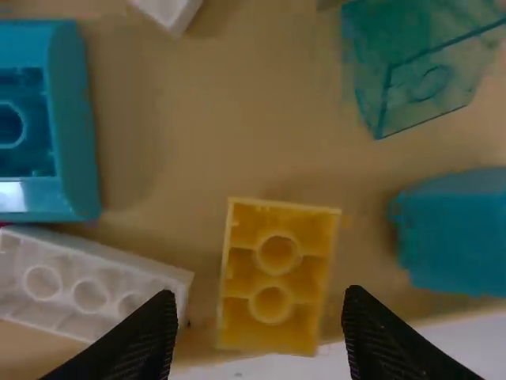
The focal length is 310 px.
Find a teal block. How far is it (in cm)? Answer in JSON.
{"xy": [458, 233], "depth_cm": 8.8}
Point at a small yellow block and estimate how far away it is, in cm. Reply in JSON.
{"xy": [273, 297], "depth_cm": 8.9}
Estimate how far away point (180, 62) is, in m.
0.105
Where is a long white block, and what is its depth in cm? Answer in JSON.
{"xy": [87, 295], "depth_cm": 10.9}
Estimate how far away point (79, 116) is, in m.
0.097
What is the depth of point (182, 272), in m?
0.113
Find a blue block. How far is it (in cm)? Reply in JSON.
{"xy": [76, 134], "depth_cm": 9.5}
